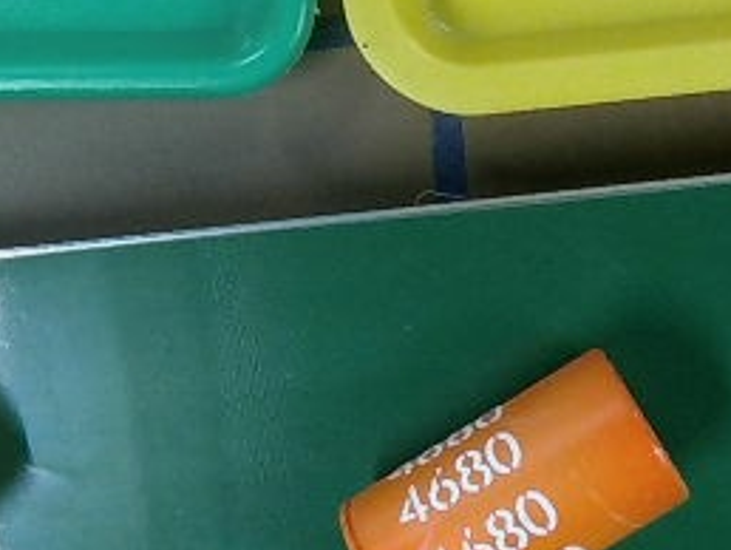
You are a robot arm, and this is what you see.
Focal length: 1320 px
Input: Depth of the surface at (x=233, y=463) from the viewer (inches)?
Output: The surface at (x=233, y=463) sits about 14.5 inches away.
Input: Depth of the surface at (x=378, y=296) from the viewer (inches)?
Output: The surface at (x=378, y=296) sits about 14.1 inches away.
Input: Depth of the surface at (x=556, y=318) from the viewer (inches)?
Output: The surface at (x=556, y=318) sits about 14.0 inches away.
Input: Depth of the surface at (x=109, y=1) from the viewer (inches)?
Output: The surface at (x=109, y=1) sits about 16.4 inches away.
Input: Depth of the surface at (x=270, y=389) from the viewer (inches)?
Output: The surface at (x=270, y=389) sits about 14.3 inches away.
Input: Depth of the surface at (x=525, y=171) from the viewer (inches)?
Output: The surface at (x=525, y=171) sits about 16.4 inches away.
